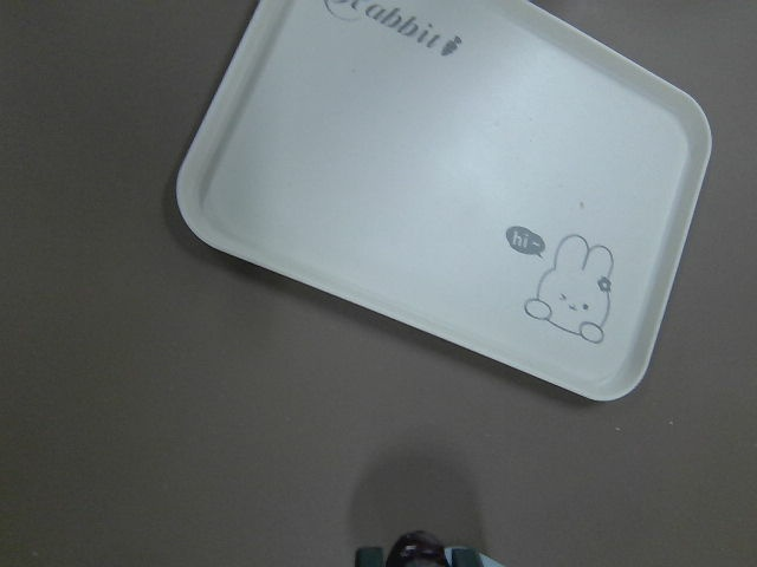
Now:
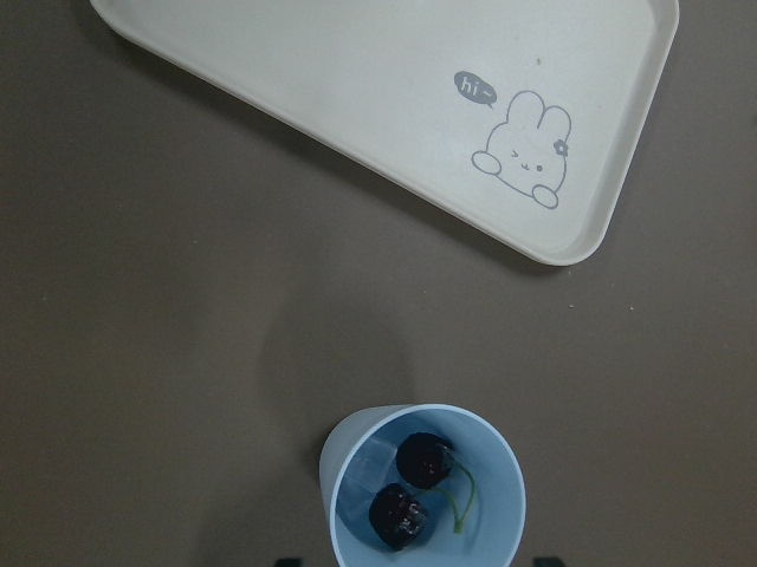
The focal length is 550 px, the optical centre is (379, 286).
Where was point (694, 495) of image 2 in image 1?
out of view
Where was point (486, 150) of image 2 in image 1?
[537, 297]
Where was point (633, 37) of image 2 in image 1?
[668, 165]
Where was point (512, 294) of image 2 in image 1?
[565, 428]
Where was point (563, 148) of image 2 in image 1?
[606, 284]
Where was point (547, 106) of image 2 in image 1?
[590, 247]
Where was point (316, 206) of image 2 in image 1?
[390, 372]
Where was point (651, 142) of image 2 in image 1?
[687, 266]
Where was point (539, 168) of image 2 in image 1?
[585, 306]
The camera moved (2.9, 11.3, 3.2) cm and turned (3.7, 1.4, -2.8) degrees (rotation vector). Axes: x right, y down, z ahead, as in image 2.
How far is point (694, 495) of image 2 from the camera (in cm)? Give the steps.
In image 1: out of view, so can't triangulate
Depth by eye ≈ 33.1 cm
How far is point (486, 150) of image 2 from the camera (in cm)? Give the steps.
In image 1: (537, 297)
Lens distortion: small
With the camera's turn undone = (537, 297) rotated by (-3.7, -1.4, 2.8) degrees = (522, 340)
Disparity in y = 340 - 150 = 190 px
Pixels from centre = 340 - 286 = 54 px
Depth = (focal length · move down - pixels from centre · move ahead) / disparity = (550 · 11.3 - 54 · 3.2) / 190 = (6215 - 172.8) / 190 = 6042.2 / 190 = 31.8 cm
